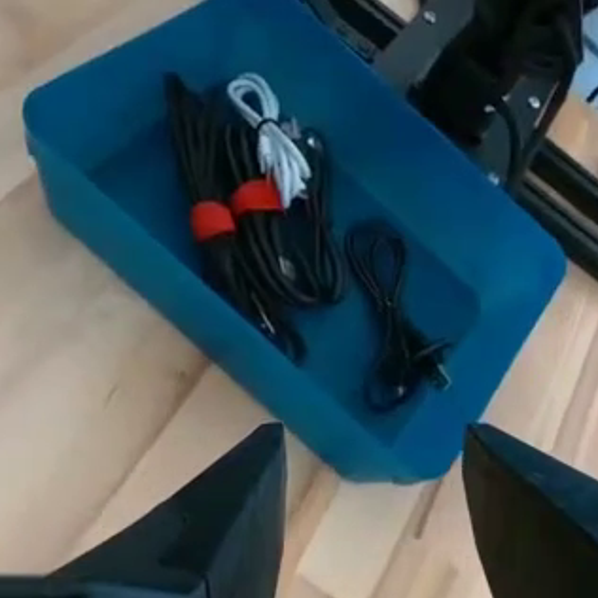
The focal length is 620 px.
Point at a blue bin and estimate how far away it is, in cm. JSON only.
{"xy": [481, 245], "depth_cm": 40.2}
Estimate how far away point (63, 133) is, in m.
0.30
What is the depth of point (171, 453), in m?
0.30
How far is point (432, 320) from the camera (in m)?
0.40
